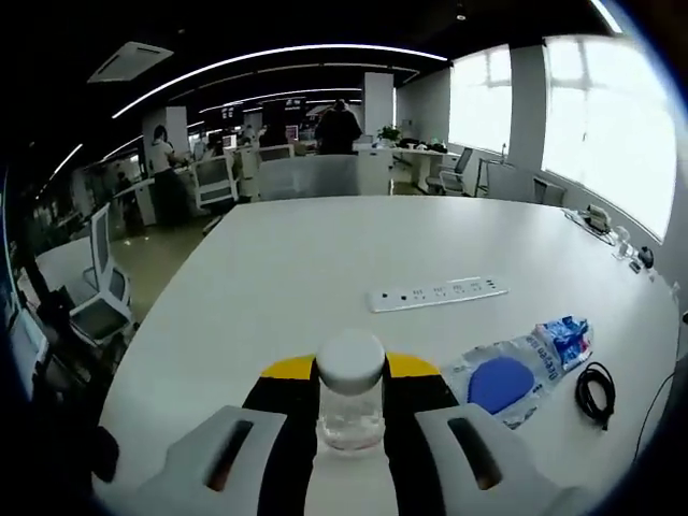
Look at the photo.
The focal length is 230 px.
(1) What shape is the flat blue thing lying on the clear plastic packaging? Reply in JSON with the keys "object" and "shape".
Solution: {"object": "flat blue thing", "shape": "rounded oval"}
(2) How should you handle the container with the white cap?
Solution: Grip its sides gently and keep it upright so that it doesn't get squashed or tip over.
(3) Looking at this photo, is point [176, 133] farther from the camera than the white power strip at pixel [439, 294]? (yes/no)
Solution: yes
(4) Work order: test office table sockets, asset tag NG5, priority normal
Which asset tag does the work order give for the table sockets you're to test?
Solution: Asset tag NG5
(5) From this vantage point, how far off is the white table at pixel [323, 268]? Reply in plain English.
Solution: The white table at pixel [323, 268] has a depth from the camera of 461 millimetres.
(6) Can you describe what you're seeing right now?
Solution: Your gripper is at a big white table in an office, with a white-capped clear container between its jaws, and people, chairs and bright windows in the background.
